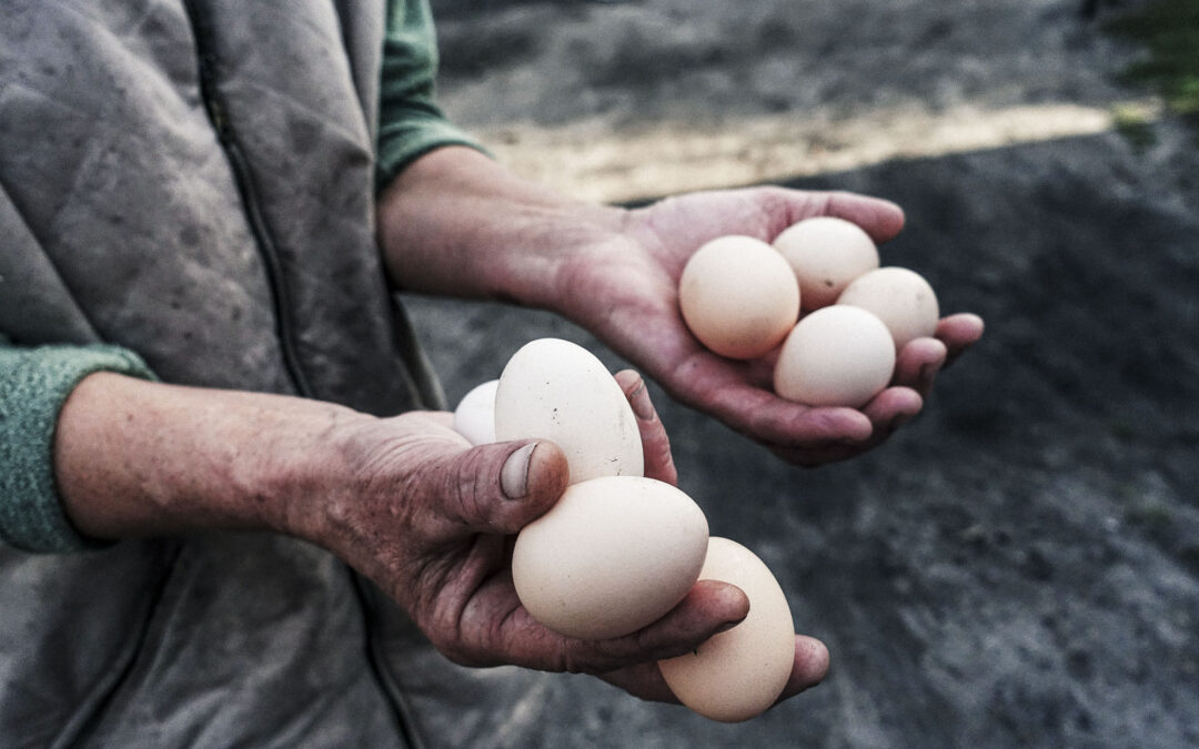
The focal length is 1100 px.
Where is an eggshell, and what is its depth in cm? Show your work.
Location: (611, 557)
Edges: (520, 596), (704, 517)
Size in the image = sqrt((704 - 520)**2 + (596 - 517)**2) = 200 px
True size ~ 5.6 cm
Distance from the camera = focal length * true size / size in the image = 1100 * 5.6 / 200 = 30.8 cm
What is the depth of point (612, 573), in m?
0.303
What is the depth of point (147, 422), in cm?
34.2
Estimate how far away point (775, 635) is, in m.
0.339
